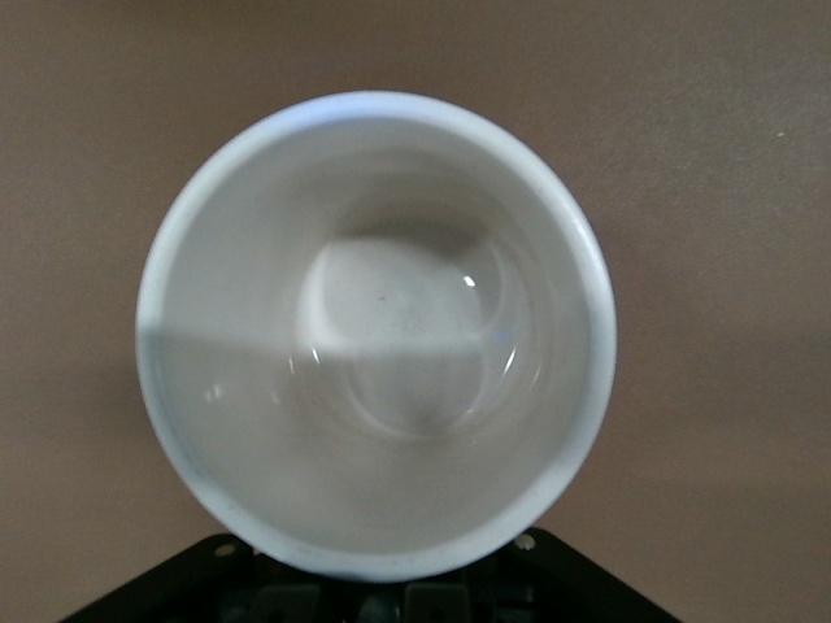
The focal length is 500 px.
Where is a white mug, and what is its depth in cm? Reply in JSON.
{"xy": [377, 318], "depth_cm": 17.9}
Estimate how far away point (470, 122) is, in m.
0.102
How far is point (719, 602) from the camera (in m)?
0.176
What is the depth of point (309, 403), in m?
0.169
